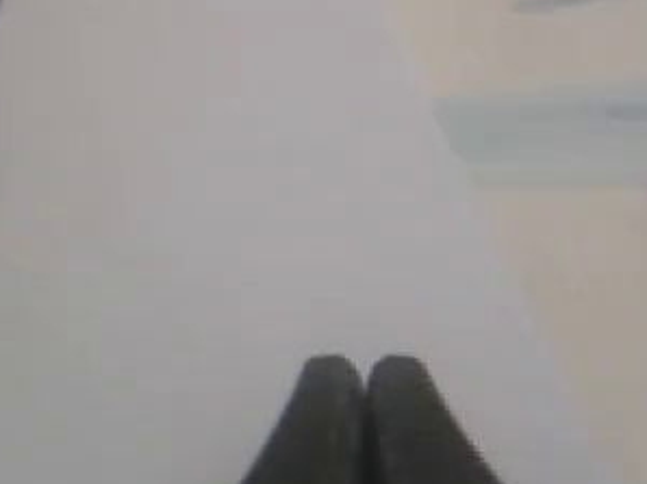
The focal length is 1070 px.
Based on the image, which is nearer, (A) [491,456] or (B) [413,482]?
(B) [413,482]

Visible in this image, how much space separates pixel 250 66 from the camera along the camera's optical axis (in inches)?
8.85

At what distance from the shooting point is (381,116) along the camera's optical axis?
0.677 feet

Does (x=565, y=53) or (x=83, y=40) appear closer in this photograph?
(x=565, y=53)

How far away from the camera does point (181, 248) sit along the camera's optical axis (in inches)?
8.92

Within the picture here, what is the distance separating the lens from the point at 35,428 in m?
0.24

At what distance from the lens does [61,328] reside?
240mm

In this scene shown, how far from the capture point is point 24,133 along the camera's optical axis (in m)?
0.26

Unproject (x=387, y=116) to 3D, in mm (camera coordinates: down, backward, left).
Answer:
(-24, -205, -12)

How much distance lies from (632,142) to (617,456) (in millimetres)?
52

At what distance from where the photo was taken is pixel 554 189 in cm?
18.5

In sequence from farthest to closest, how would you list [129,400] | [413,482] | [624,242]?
[129,400] > [624,242] > [413,482]

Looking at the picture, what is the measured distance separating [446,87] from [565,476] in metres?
0.07

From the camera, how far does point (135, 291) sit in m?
0.23

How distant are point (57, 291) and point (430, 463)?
0.543 feet

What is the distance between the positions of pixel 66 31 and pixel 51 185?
0.04m

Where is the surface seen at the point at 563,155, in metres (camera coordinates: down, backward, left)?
(-0.015, -0.186, -0.042)

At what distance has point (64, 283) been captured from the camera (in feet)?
0.79

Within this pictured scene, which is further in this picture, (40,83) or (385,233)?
(40,83)

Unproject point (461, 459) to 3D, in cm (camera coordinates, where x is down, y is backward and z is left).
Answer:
(1.8, -9.3, -1.2)

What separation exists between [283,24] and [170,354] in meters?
0.07

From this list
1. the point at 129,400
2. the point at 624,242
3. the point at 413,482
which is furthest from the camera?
the point at 129,400
